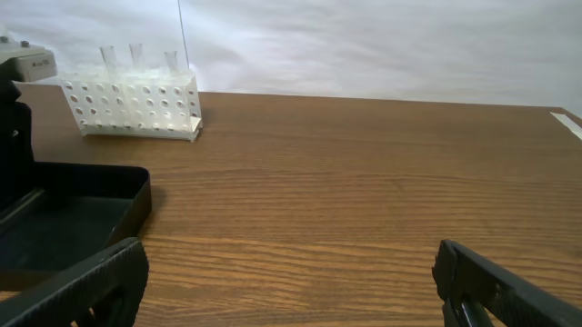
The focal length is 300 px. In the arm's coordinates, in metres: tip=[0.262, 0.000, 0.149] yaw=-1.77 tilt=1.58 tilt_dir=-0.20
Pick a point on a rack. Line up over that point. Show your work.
Rack: pixel (135, 107)
Where the gripper would land: below the image
Error right in the image ~ -0.246 m
Error up in the image ~ 0.324 m
Image right, in the arm's axes = (cos(yaw), sin(yaw)) = (cos(-1.77), sin(-1.77)) = (-0.198, -0.980)
Image up, in the arm's axes = (-sin(yaw), cos(yaw)) = (0.980, -0.198)
Move = error right * image right + error up * image up = -0.246 * (-0.198, -0.980) + 0.324 * (0.980, -0.198) = (0.366, 0.177) m
Goal = tip + move = (0.262, 0.000) + (0.366, 0.177) = (0.628, 0.177) m
Distance to move = sqrt(0.366**2 + 0.177**2) = 0.407 m
Lined up already (within 0.02 m)? 0.407 >= 0.02, so no
